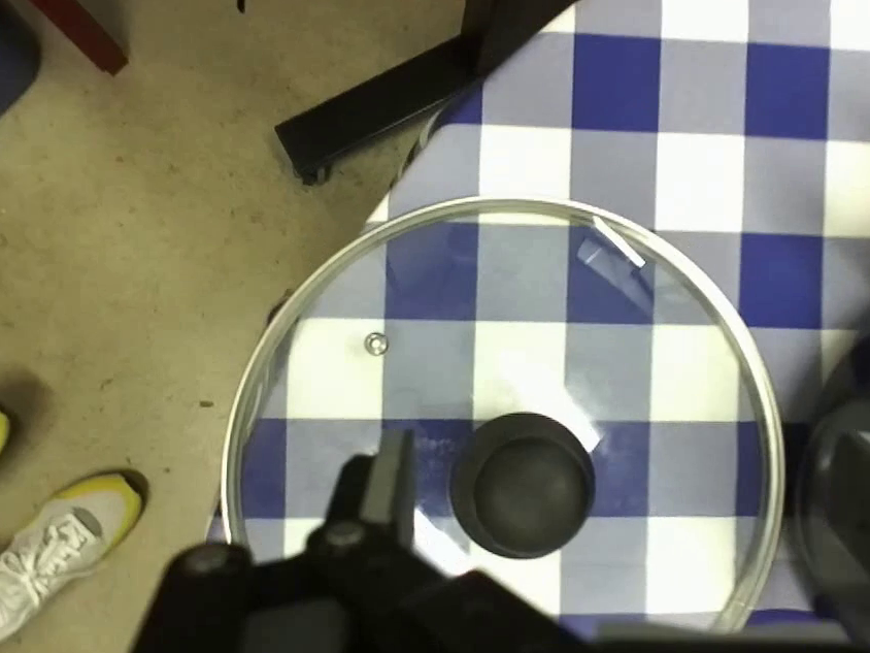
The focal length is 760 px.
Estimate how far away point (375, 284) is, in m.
0.338
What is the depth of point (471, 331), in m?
0.343
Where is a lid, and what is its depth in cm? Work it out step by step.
Location: (510, 328)
Endpoints: (258, 345), (782, 461)
Span in the image = sqrt((782 - 258)^2 + (461 - 345)^2) = 537 px
Physical span ≈ 23.6 cm
Distance from the camera = focal length * physical span / span in the image = 760 * 23.6 / 537 = 33.4 cm
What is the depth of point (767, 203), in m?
0.347
